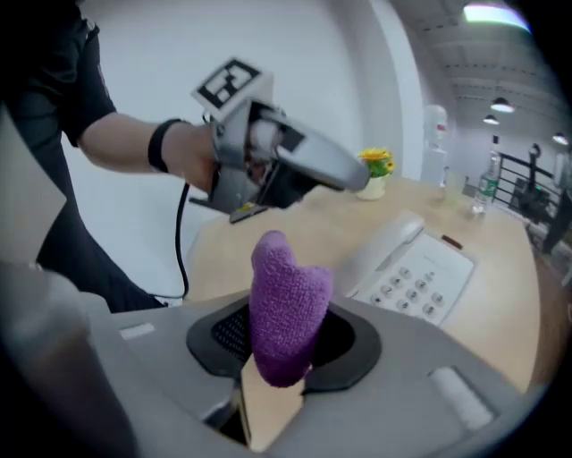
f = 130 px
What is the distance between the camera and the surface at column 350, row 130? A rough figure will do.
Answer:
around 0.78 m
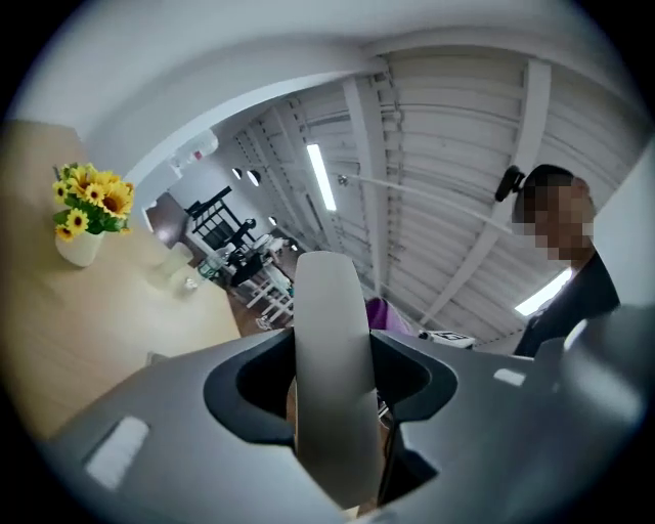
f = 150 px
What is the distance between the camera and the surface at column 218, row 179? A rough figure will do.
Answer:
around 4.02 m
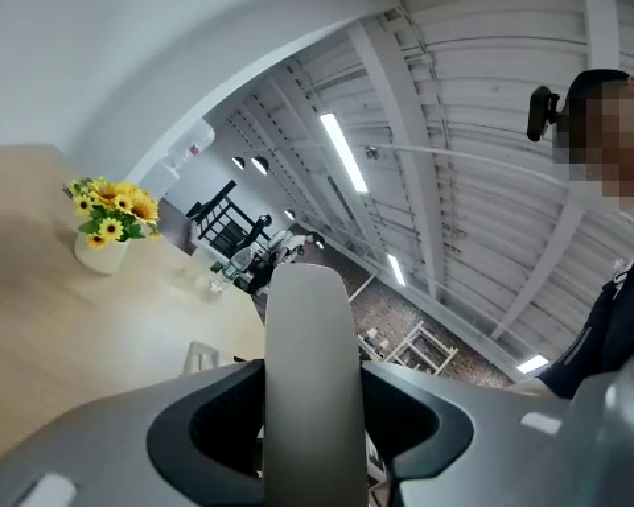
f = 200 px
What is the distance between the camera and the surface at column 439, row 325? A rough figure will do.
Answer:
around 4.19 m
